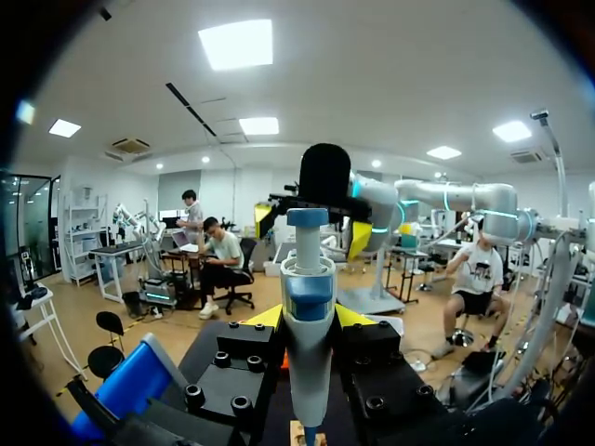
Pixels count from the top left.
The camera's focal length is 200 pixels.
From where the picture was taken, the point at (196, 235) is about 2.7 m away.
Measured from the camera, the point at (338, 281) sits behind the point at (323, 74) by 2.0 m.
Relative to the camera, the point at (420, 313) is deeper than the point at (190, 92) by 0.6 m.
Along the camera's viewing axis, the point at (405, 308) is 2.3 m out.
